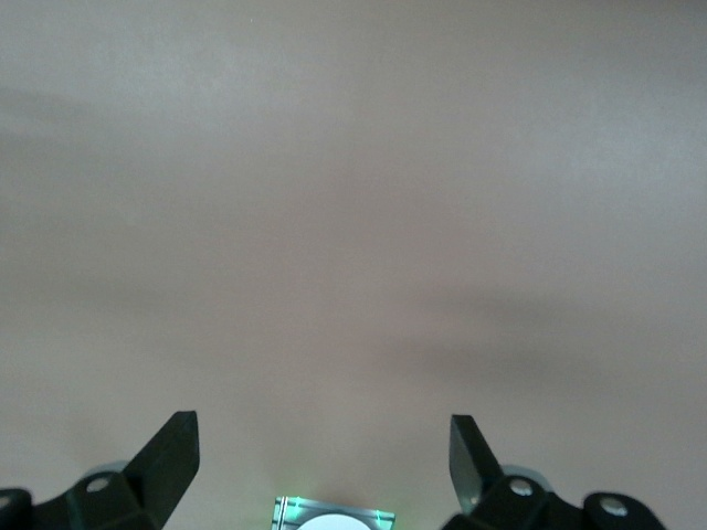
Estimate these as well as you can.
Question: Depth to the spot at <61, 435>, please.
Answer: About 66 cm from the camera.

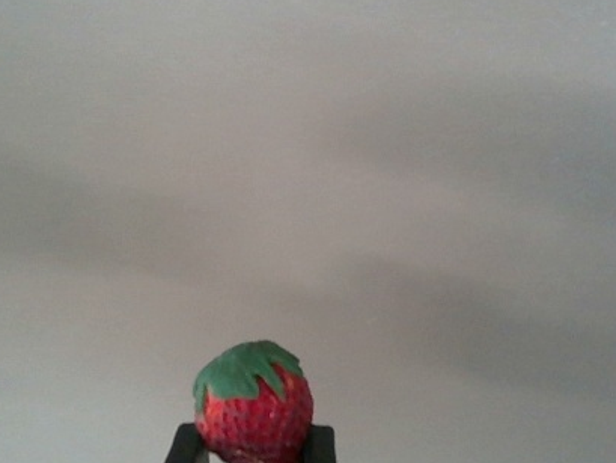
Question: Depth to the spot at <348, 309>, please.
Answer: About 29 cm from the camera.

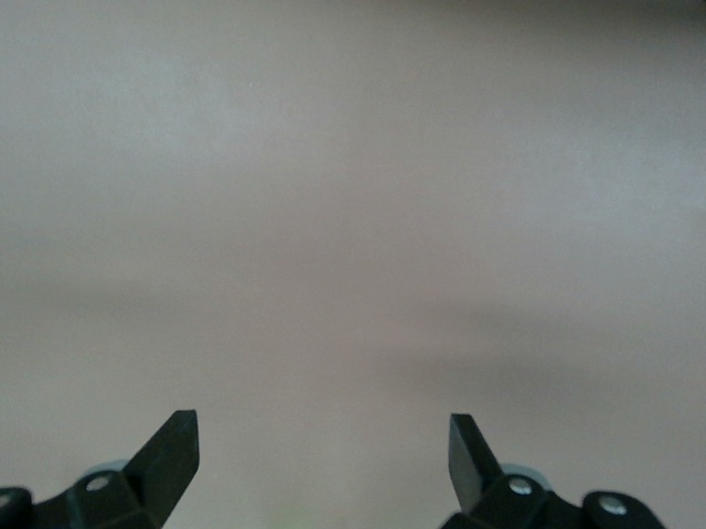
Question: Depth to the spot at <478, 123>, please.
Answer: About 55 cm from the camera.

